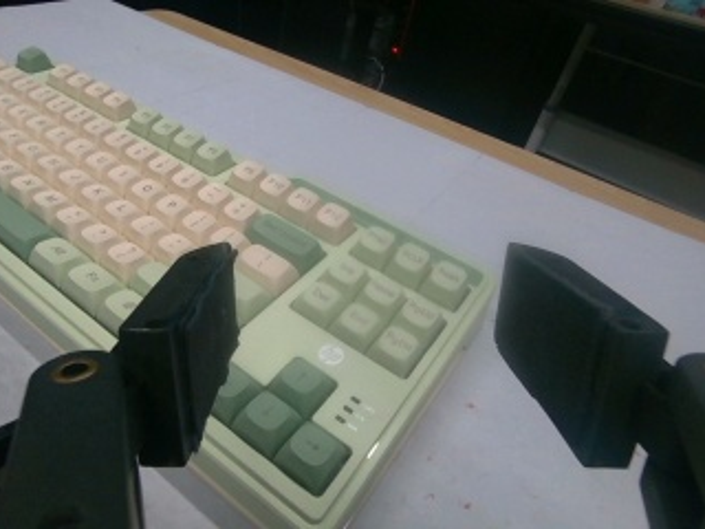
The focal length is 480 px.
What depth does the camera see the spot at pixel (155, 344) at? 3 in
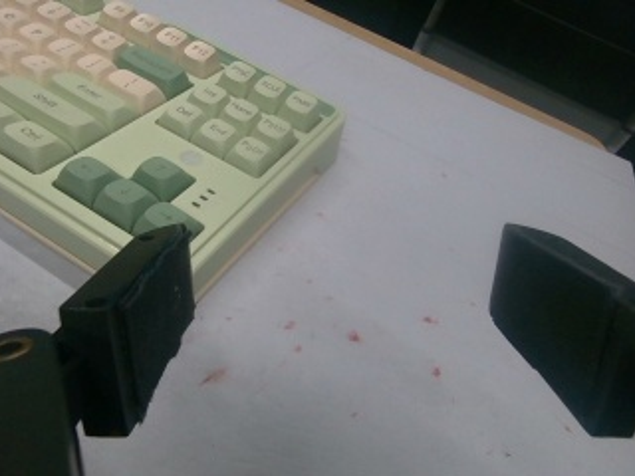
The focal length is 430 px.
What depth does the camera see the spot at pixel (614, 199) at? 13 in
